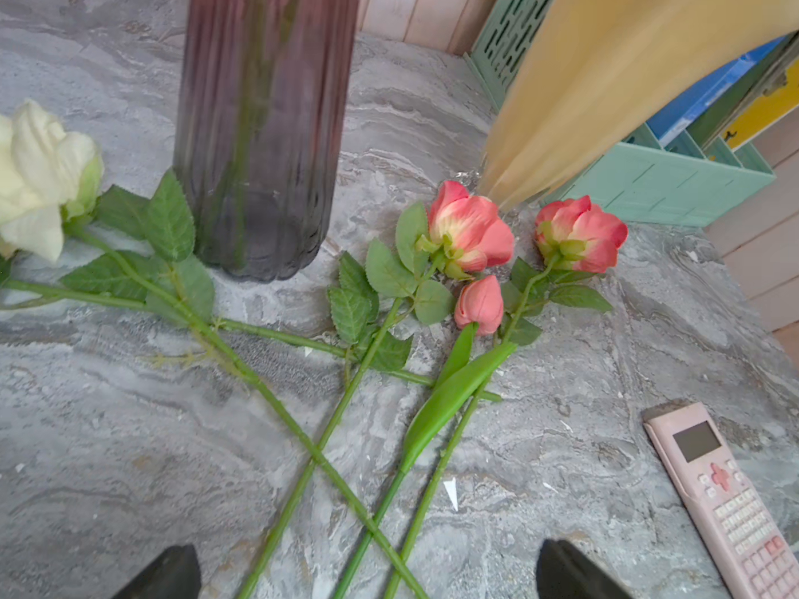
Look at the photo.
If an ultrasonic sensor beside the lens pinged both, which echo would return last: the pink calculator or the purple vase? the pink calculator
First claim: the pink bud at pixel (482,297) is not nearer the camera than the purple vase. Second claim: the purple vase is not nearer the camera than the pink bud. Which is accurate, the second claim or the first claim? the first claim
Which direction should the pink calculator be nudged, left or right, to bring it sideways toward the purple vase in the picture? left
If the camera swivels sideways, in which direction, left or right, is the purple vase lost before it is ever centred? right
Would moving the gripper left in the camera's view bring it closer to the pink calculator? no
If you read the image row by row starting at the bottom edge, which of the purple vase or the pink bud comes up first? the pink bud
